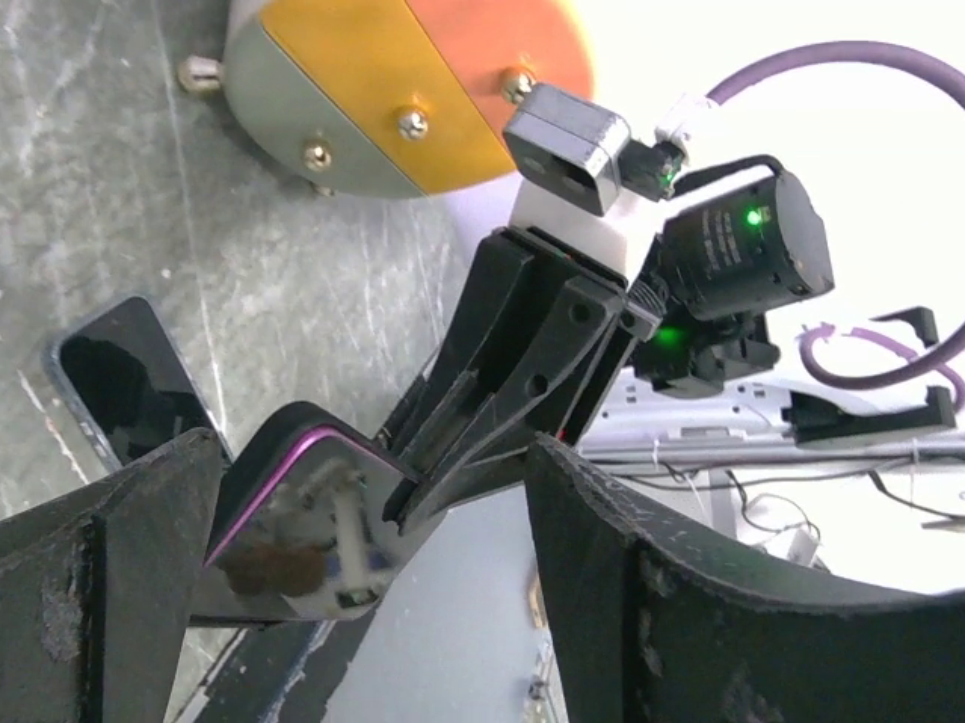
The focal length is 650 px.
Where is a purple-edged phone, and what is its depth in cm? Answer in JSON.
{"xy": [305, 554], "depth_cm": 21.8}
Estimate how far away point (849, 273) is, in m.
0.75
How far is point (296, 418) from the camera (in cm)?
18.6
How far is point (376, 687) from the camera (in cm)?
56.1
